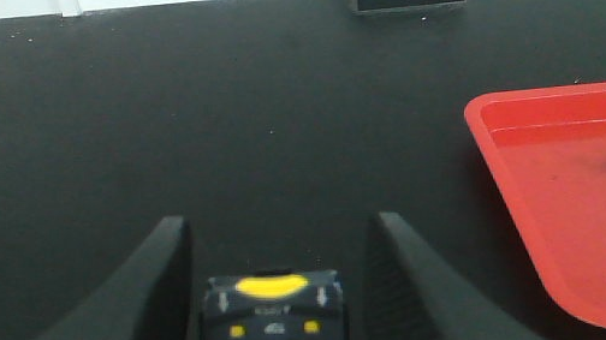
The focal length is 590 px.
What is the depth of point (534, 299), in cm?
42.3
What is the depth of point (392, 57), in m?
0.722
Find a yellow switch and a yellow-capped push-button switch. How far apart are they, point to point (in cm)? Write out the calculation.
Yellow switch: at (312, 326), depth: about 9.8 cm
Yellow-capped push-button switch: at (274, 286), depth: about 10.6 cm
Gap across the image: about 0.8 cm
Depth gap = 10.6 - 9.8 = 0.8 cm
Straight-line distance = sqrt(gap across the image^2 + depth gap^2) = sqrt(0.8^2 + 0.8^2) = 1.1 cm
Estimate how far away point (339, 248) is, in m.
0.482
